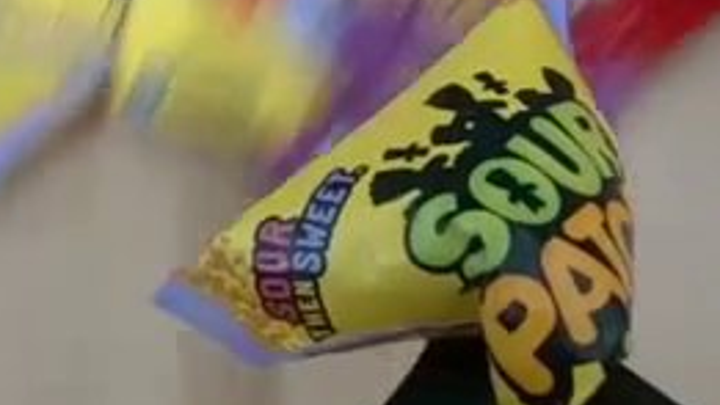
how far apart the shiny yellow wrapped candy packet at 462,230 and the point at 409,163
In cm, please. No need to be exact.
Approx. 1 cm.
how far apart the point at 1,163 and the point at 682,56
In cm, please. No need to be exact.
Approx. 18 cm.
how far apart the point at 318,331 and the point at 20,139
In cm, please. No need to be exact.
Approx. 17 cm.
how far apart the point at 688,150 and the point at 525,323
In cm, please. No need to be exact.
Approx. 16 cm.
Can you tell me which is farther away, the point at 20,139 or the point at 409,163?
The point at 20,139.
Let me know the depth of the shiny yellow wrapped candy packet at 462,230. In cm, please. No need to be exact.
Approx. 9 cm.
